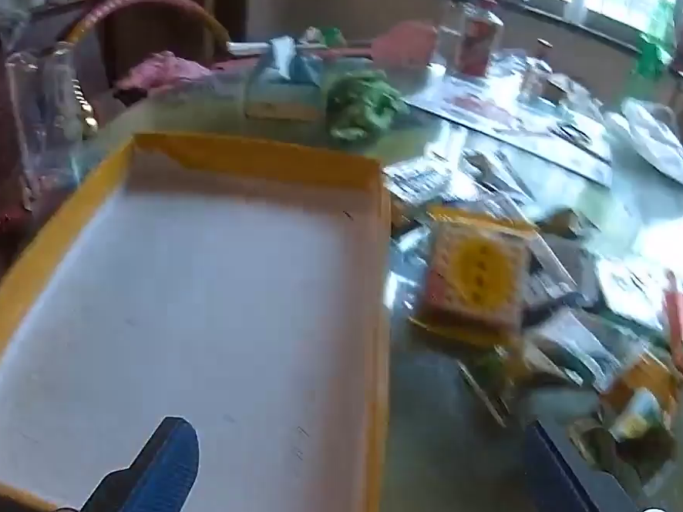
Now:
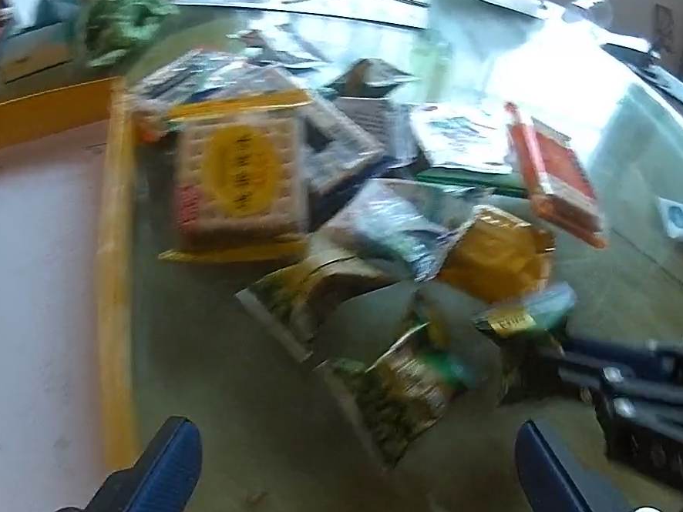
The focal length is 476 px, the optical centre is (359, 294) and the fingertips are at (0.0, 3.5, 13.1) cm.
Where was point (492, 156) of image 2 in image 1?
[650, 312]
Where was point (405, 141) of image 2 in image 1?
[591, 284]
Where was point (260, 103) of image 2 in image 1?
[497, 224]
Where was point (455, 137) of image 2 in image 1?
[626, 290]
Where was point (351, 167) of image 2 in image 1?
[553, 294]
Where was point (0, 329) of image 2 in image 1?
[249, 330]
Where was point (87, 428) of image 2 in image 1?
[327, 430]
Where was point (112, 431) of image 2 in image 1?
[369, 439]
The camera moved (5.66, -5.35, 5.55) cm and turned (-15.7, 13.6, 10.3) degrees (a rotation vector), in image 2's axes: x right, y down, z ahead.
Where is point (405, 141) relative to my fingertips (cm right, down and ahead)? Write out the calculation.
Match in image 1: (591, 284)
Lens distortion: too large to triangulate
Depth by eye ≈ 31.1 cm
Right of the camera ≈ 3.1 cm
Down from the camera ≈ -10.4 cm
Offset = (right, down, depth) − fingertips = (3.1, -10.4, 31.1) − (0.0, 3.5, 13.1) = (3.1, -13.9, 18.0) cm
Between the fingers? no
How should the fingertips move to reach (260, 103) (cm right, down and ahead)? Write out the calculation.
Match in image 1: (497, 224)
Lens distortion: too large to triangulate
Depth by eye ≈ 26.3 cm
Right of the camera ≈ -5.9 cm
Down from the camera ≈ -11.4 cm
Offset = (right, down, depth) − fingertips = (-5.9, -11.4, 26.3) − (0.0, 3.5, 13.1) = (-5.9, -14.9, 13.2) cm
Between the fingers? no
